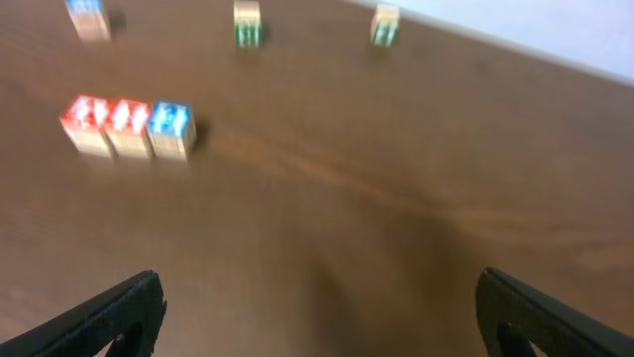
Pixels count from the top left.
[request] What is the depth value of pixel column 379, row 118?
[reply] approx. 35 centimetres
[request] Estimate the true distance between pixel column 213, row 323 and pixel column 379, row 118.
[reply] approx. 25 centimetres
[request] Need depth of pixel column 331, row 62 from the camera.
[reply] approx. 39 centimetres
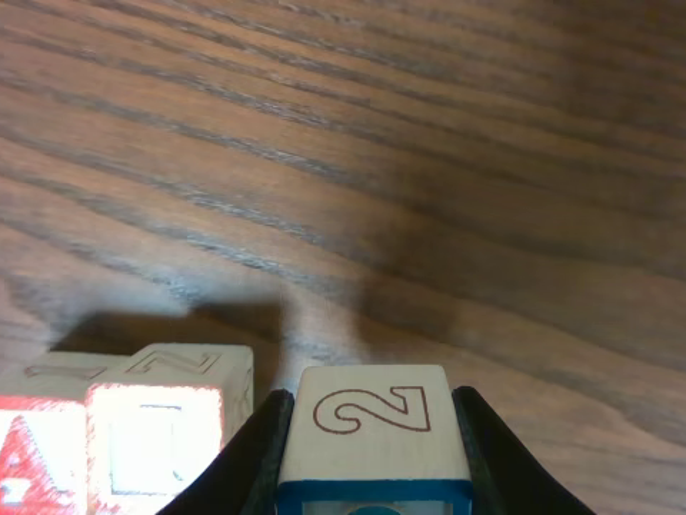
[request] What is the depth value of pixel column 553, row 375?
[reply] approx. 13 centimetres
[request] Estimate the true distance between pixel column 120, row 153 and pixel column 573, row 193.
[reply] approx. 12 centimetres
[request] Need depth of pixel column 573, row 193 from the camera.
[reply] approx. 12 centimetres
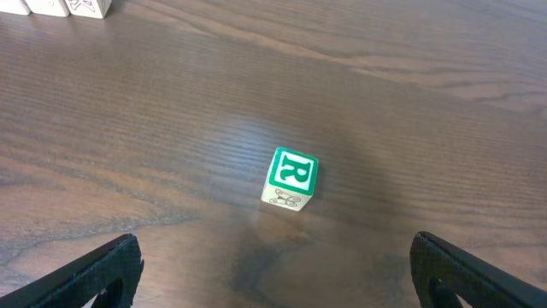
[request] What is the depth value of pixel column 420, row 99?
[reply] approx. 29 centimetres
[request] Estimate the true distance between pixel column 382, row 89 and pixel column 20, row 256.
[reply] approx. 31 centimetres
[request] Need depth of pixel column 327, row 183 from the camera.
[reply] approx. 22 centimetres
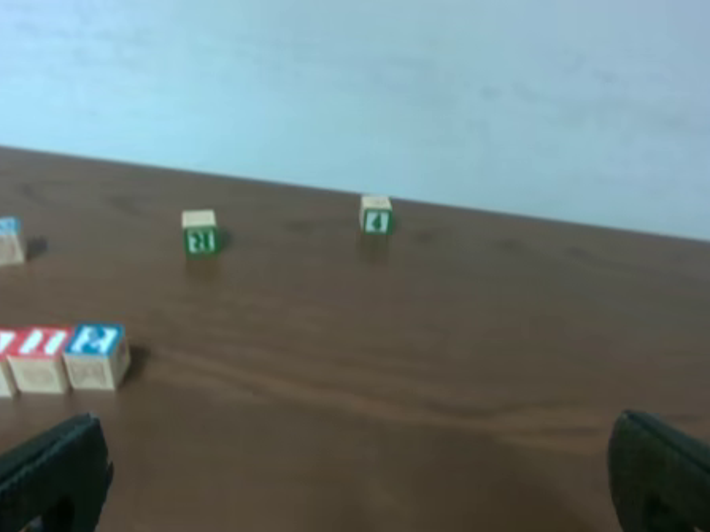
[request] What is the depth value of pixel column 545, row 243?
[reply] approx. 57 centimetres
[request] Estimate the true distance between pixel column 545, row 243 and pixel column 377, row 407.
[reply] approx. 32 centimetres
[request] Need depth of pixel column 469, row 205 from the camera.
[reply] approx. 63 centimetres
